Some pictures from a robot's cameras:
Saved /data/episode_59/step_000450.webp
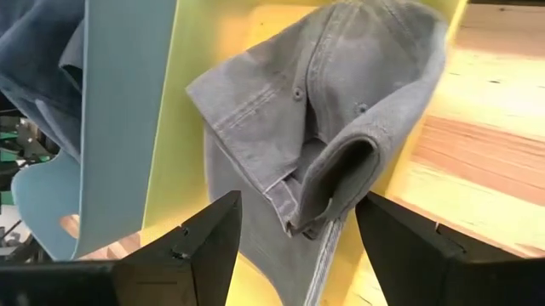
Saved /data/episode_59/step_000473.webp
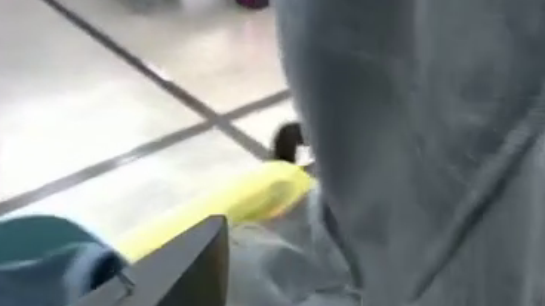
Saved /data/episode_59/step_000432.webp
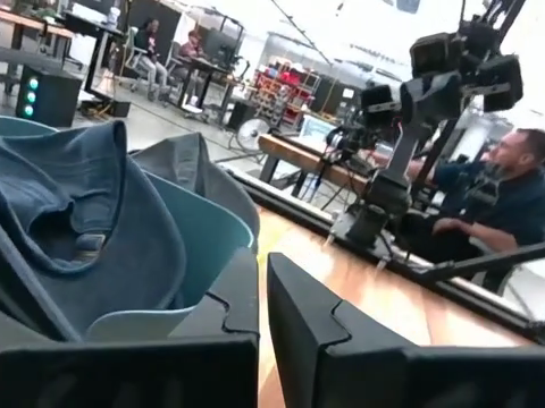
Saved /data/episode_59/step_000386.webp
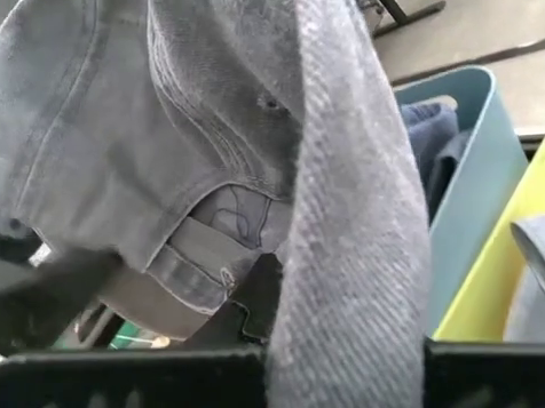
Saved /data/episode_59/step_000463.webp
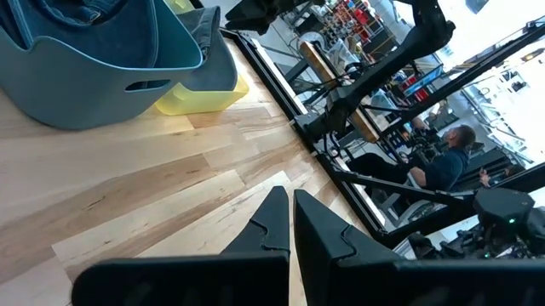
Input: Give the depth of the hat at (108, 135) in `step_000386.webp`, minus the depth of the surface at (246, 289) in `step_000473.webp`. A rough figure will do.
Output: -26 centimeters
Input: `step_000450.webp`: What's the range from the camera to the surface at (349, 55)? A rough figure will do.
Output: approximately 16 centimeters
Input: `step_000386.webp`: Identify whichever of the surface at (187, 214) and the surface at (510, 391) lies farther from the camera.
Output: the surface at (187, 214)
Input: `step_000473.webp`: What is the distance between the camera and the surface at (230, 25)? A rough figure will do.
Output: approximately 351 centimeters
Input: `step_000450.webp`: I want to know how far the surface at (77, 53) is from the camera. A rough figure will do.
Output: approximately 18 centimeters
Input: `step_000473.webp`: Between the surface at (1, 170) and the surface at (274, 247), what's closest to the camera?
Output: the surface at (274, 247)
